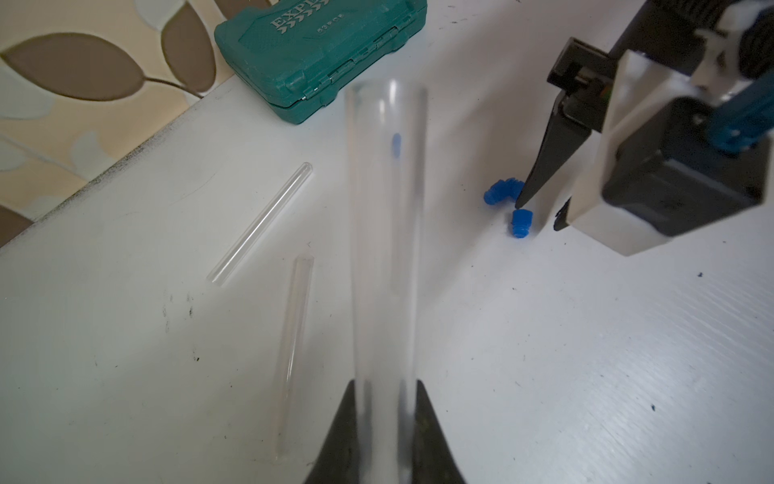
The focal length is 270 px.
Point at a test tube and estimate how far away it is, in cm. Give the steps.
Location: (227, 264)
Opposite edges: (213, 282), (308, 163)
Apparent size = sqrt((308 - 213)^2 + (282 - 163)^2) = 152 px
True size: about 15.3 cm
Distance = focal length * true size / apparent size = 270 * 15.3 / 152 = 27.2 cm
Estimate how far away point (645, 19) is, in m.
0.142
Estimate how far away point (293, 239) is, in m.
0.273
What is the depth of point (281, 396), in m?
0.215
